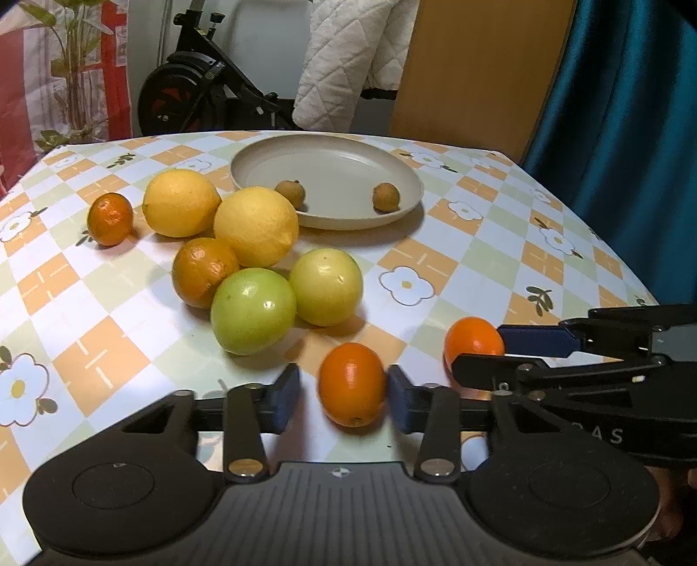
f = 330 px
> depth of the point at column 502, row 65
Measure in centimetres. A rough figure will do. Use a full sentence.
The distance between the lens and the point at column 502, row 65 is 48 centimetres.
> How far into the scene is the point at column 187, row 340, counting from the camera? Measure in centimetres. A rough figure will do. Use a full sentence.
The depth of the point at column 187, row 340 is 18 centimetres.
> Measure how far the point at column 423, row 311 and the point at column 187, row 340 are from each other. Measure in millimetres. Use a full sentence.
The Euclidean distance from the point at column 423, row 311 to the point at column 187, row 340 measures 159 millimetres.
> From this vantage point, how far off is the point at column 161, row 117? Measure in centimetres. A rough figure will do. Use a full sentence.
The distance between the lens and the point at column 161, row 117 is 103 centimetres.
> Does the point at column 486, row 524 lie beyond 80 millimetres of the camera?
no
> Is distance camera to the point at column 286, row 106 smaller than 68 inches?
yes
